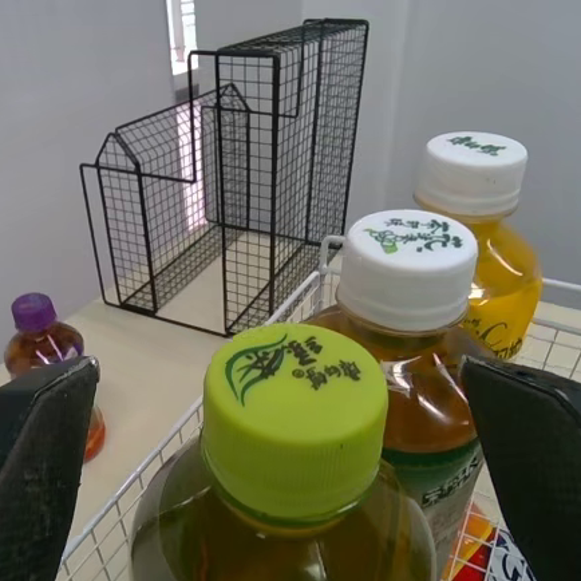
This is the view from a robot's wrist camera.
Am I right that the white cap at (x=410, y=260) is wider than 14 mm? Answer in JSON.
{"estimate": true}

